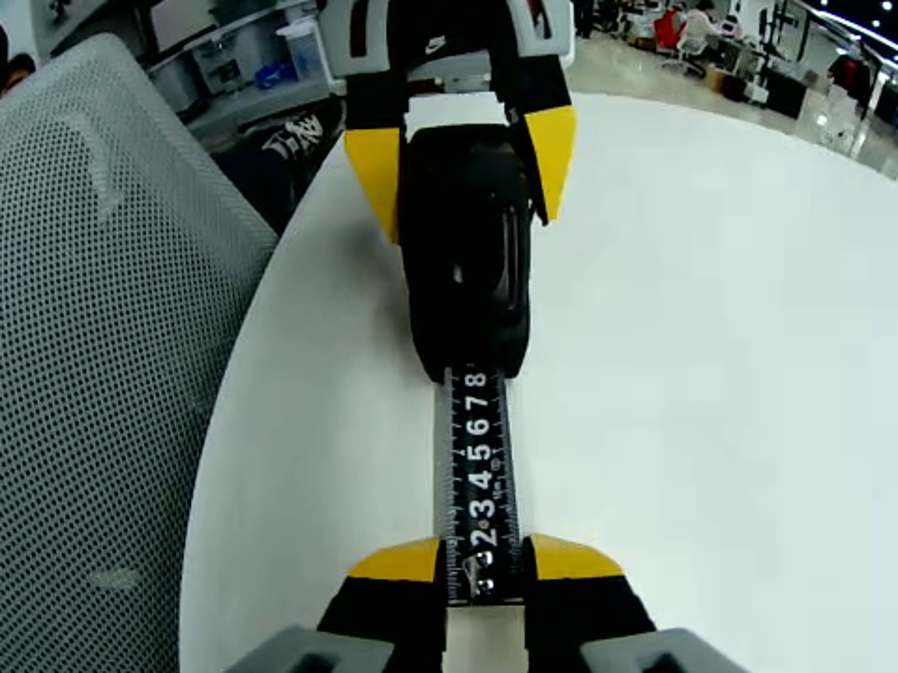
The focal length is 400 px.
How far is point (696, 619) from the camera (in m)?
0.103
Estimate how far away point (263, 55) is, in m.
0.789
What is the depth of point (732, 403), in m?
0.156
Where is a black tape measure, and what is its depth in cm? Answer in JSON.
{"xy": [484, 540], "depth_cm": 11.0}
